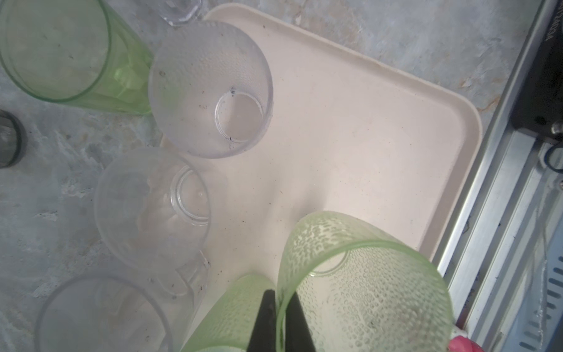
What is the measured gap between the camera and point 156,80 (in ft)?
0.423

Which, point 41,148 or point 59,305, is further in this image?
point 41,148

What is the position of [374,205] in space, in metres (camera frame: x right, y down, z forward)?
(0.090, 0.027, 0.205)

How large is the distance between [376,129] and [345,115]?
0.104ft

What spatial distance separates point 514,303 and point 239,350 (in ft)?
0.893

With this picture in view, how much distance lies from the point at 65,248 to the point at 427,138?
1.249ft

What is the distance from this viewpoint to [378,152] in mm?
202

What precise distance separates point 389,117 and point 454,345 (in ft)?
0.647

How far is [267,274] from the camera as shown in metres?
0.212

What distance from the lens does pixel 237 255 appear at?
0.212 meters

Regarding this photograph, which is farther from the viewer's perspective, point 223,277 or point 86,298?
point 223,277

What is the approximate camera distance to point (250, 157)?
0.679 feet

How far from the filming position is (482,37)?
19.5 cm

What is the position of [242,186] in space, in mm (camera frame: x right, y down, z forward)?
(-39, 9, 209)

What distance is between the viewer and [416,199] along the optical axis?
0.203 meters

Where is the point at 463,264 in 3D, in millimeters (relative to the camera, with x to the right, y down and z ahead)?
(183, 83, 208)

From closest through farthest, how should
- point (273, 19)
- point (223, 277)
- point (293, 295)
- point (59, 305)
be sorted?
point (293, 295), point (59, 305), point (273, 19), point (223, 277)

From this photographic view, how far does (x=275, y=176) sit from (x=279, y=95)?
7.2 centimetres

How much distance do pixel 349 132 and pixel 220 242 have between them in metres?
0.161

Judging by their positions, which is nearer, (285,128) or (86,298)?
(86,298)

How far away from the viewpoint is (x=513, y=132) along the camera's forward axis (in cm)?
19.9

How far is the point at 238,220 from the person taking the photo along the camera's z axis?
21.0 centimetres

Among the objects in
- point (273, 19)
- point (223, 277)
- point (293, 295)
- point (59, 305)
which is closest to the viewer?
point (293, 295)
